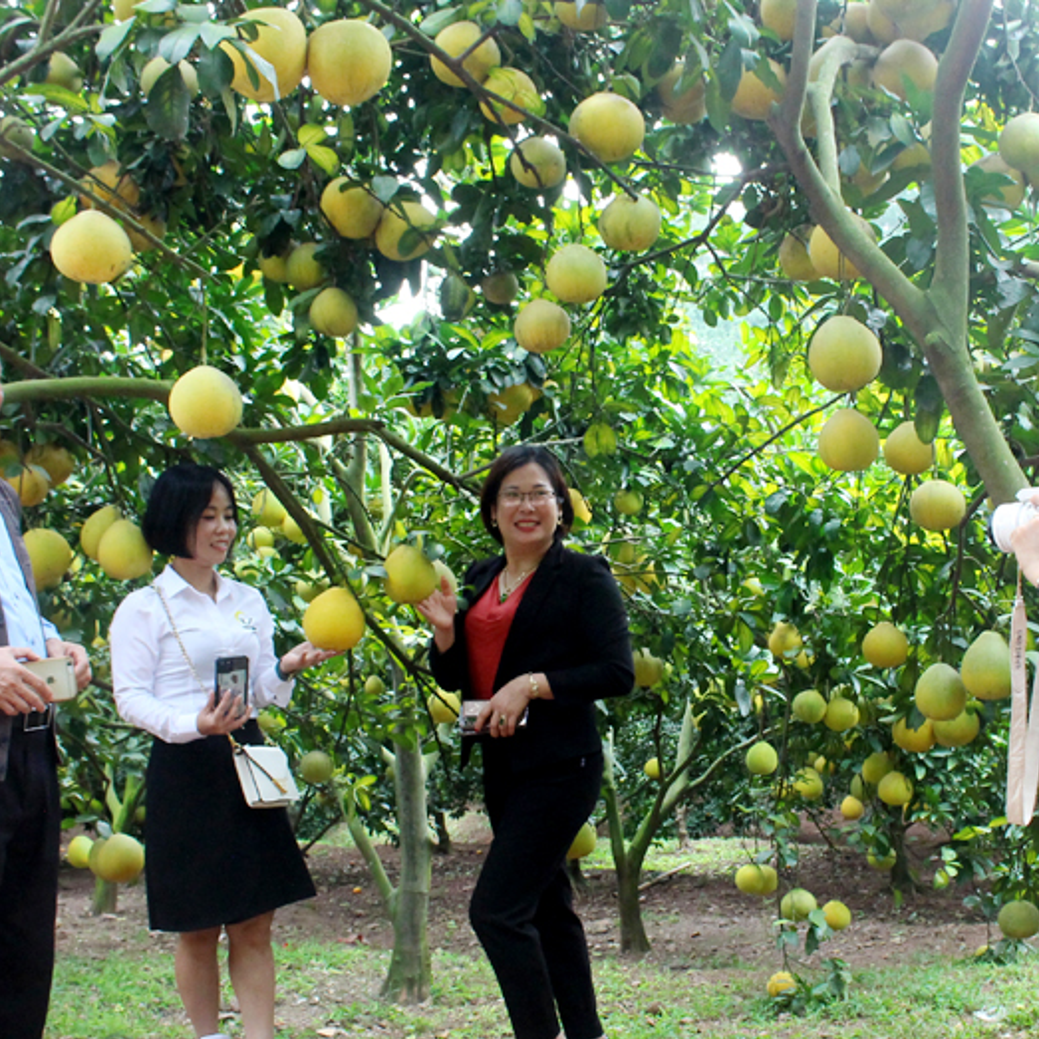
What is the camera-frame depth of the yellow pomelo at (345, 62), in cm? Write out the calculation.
Edges: (350, 19), (350, 105)
Actual size parallel to the image plane ≈ 14.0 cm
Size in the image = 105 − 19 = 86 px
Focal length ≈ 1340 px
Distance from the camera = focal length × actual size / size in the image = 1340 × 14.0 / 86 = 218.1 cm
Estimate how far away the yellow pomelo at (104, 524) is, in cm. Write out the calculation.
Edges: (119, 508), (81, 550)
Actual size parallel to the image plane ≈ 13.3 cm
Size in the image = √((119 − 81)² + (550 − 508)²) = 57 px
Distance from the camera = focal length × actual size / size in the image = 1340 × 13.3 / 57 = 312.7 cm
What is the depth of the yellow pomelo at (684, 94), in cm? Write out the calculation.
Edges: (681, 64), (681, 124)
Actual size parallel to the image plane ≈ 11.9 cm
Size in the image = 124 − 64 = 60 px
Distance from the camera = focal length × actual size / size in the image = 1340 × 11.9 / 60 = 265.8 cm
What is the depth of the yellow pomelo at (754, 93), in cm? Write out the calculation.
Edges: (772, 59), (749, 119)
Actual size parallel to the image plane ≈ 11.6 cm
Size in the image = √((772 − 749)² + (119 − 59)²) = 64 px
Distance from the camera = focal length × actual size / size in the image = 1340 × 11.6 / 64 = 242.9 cm
